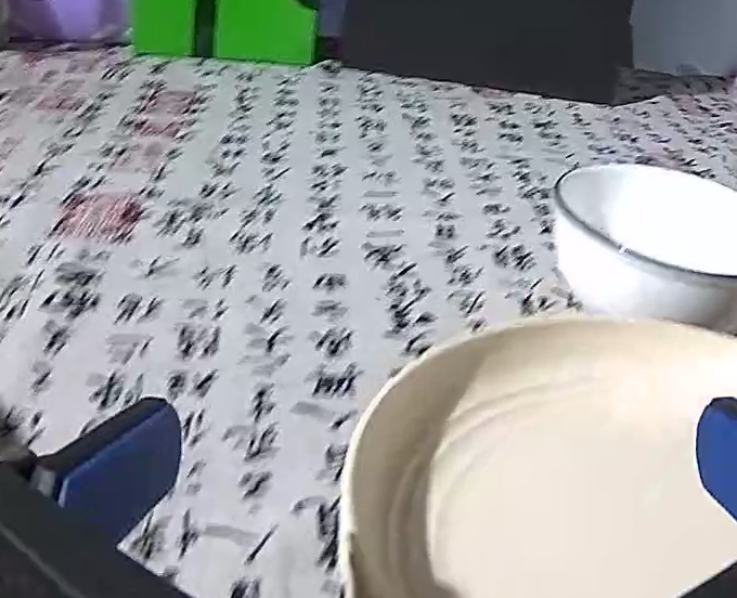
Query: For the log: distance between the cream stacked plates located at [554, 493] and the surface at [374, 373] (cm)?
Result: ~10.2 cm
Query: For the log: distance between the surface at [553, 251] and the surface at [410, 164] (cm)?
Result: ~13.9 cm
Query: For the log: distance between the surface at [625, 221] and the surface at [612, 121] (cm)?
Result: ~29.6 cm
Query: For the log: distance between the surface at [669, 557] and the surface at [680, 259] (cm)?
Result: ~20.6 cm
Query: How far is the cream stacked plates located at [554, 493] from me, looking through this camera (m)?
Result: Approximately 0.256 m.
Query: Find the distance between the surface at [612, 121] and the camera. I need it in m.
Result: 0.671 m, roughly.
